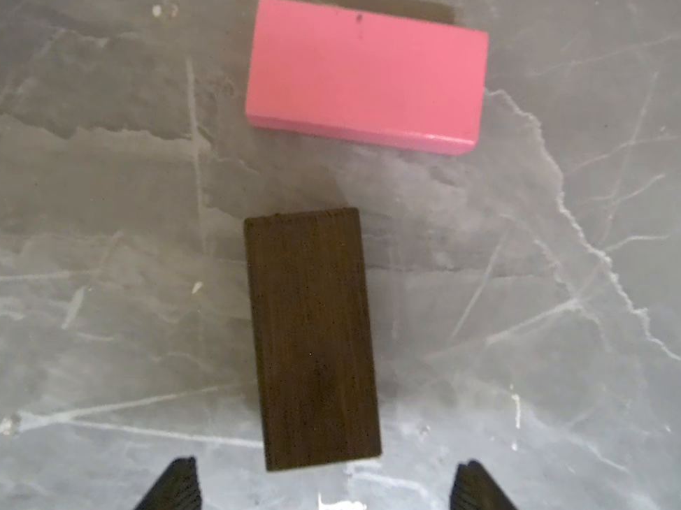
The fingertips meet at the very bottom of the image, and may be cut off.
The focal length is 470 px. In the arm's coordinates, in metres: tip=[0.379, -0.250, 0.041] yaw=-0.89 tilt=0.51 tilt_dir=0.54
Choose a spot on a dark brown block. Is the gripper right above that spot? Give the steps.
Dark brown block: pixel (307, 259)
Going straight down, the gripper lands at: (311, 440)
Error right in the image ≈ -0.001 m
Error up in the image ≈ 0.042 m
Image right, in the arm's axes = (cos(yaw), sin(yaw)) = (cos(-0.89), sin(-0.89)) = (0.629, -0.777)
Image up, in the arm's axes = (-sin(yaw), cos(yaw)) = (0.777, 0.629)
Move = error right × image right + error up × image up = -0.001 × (0.629, -0.777) + 0.042 × (0.777, 0.629) = (0.032, 0.027) m
Goal = tip + move = (0.379, -0.250) + (0.032, 0.027) = (0.411, -0.223) m
Distance to move = √(0.032² + 0.027²) = 0.042 m
Lined up (within 0.02 m)? 0.042 ≥ 0.02, so no
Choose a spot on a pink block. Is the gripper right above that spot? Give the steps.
Pink block: pixel (353, 75)
Going straight down, the gripper lands at: (311, 440)
Error right in the image ≈ 0.011 m
Error up in the image ≈ 0.085 m
Image right, in the arm's axes = (cos(yaw), sin(yaw)) = (cos(-0.89), sin(-0.89)) = (0.629, -0.777)
Image up, in the arm's axes = (-sin(yaw), cos(yaw)) = (0.777, 0.629)
Move = error right × image right + error up × image up = 0.011 × (0.629, -0.777) + 0.085 × (0.777, 0.629) = (0.073, 0.045) m
Goal = tip + move = (0.379, -0.250) + (0.073, 0.045) = (0.452, -0.205) m
Distance to move = √(0.073² + 0.045²) = 0.086 m
Lined up (within 0.02 m)? 0.086 ≥ 0.02, so no
